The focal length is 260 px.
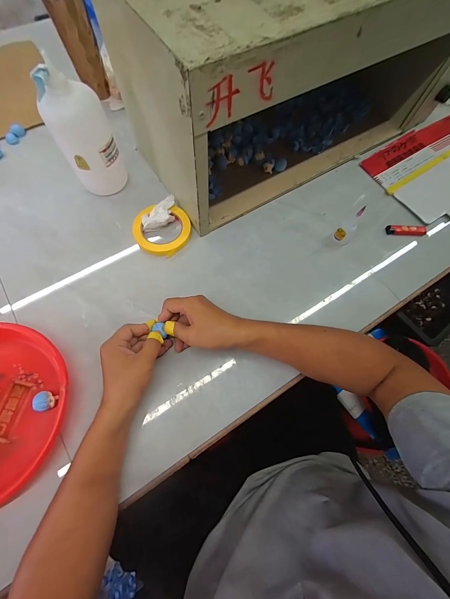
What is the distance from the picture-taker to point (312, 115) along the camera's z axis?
0.603m

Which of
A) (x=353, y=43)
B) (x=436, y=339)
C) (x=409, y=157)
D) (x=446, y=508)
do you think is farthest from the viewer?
(x=436, y=339)

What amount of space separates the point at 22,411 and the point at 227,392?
31.0 centimetres

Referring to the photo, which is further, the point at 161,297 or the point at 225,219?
the point at 225,219

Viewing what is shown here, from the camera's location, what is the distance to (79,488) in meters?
0.303

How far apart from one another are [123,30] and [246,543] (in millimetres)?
687

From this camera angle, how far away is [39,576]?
0.886 feet

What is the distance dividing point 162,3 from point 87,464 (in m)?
0.537

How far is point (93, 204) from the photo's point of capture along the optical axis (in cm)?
52.9

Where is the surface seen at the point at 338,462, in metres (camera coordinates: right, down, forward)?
(0.208, 0.300, 0.469)

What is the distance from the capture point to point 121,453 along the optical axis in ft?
1.129

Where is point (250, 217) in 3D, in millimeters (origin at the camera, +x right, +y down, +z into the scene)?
(52, -169, 524)

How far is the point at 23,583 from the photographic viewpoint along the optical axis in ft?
0.880

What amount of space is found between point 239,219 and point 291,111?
320 mm

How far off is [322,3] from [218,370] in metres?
0.490

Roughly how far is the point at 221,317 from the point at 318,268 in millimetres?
237

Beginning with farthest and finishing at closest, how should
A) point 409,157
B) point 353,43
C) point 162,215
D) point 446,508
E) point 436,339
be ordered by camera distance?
point 436,339 → point 409,157 → point 162,215 → point 353,43 → point 446,508

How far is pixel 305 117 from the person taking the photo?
60.0 cm

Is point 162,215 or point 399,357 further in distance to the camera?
point 162,215

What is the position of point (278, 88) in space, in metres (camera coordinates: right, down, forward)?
(0.067, -0.265, 0.321)

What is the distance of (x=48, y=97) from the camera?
1.232 feet

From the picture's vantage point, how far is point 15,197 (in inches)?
21.18

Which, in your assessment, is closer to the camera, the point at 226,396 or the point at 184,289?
the point at 226,396
